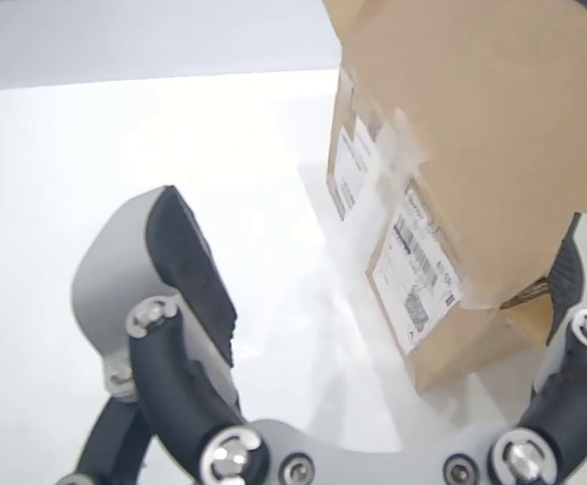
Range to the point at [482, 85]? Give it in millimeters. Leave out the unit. 172
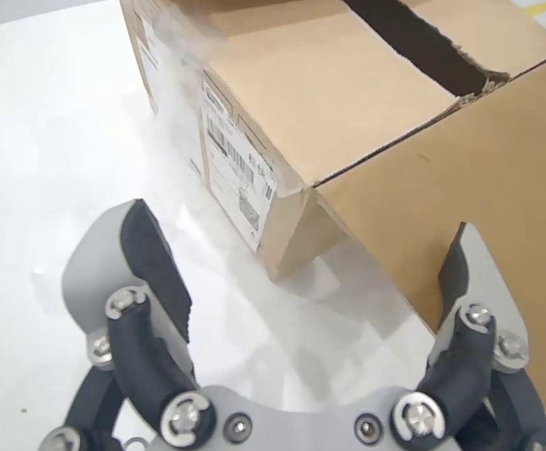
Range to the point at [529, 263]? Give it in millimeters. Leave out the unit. 129
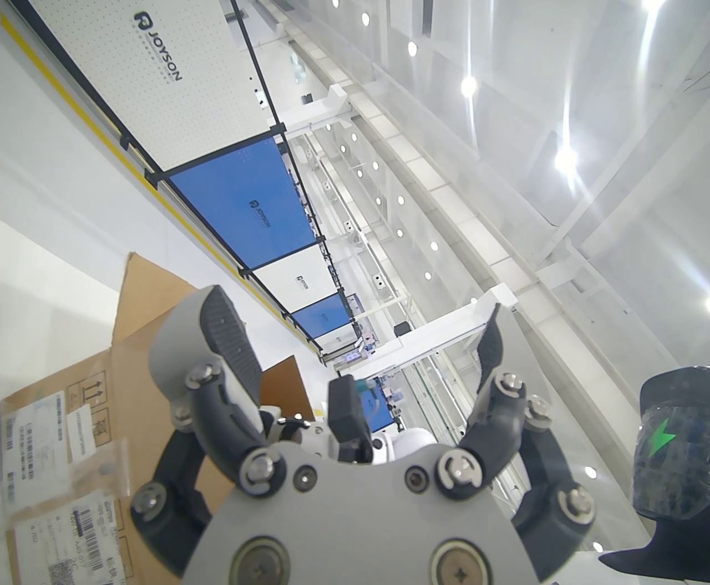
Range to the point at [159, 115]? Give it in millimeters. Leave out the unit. 1765
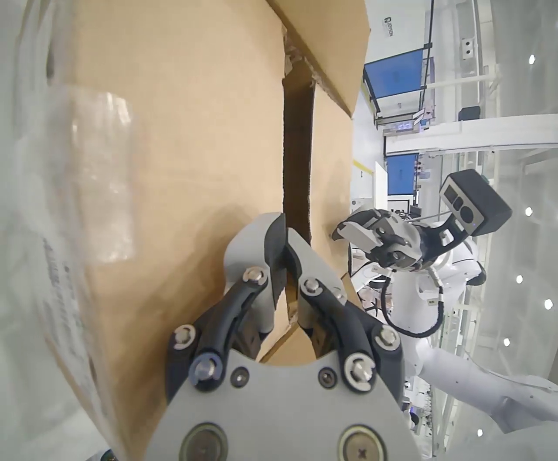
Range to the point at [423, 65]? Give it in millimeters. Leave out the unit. 3028
